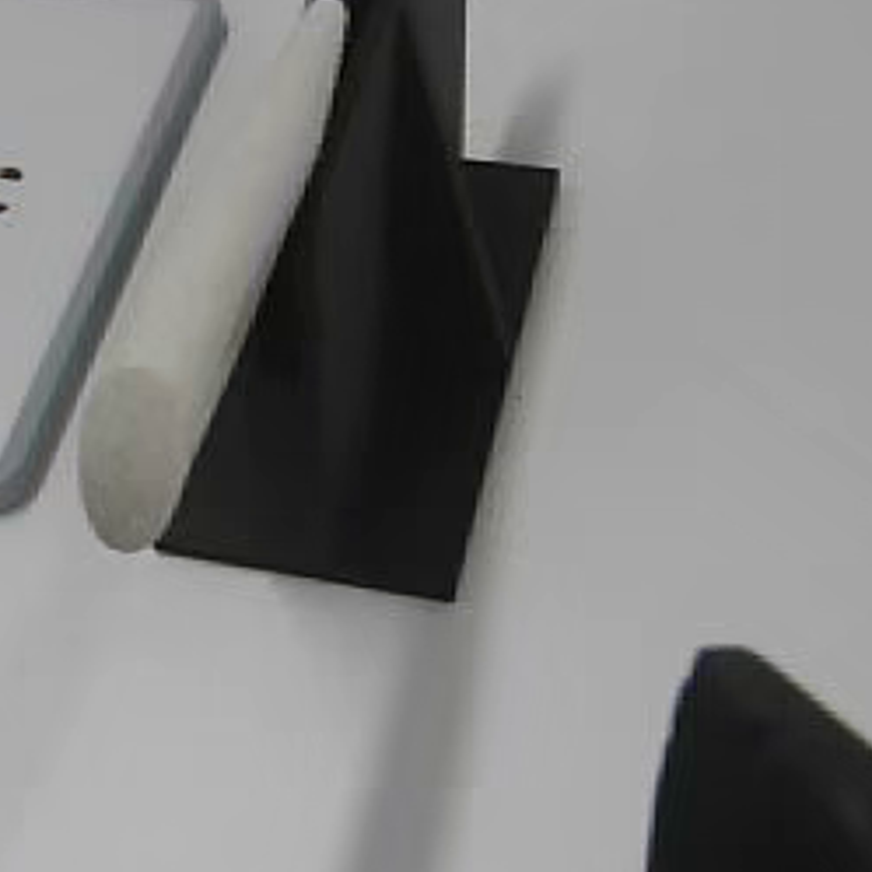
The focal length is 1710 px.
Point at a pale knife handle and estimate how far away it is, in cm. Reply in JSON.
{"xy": [197, 288], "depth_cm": 28.0}
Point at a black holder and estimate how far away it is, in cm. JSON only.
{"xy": [344, 446], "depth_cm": 40.0}
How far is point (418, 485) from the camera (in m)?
0.429
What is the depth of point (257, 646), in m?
0.410
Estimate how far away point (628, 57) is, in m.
0.535
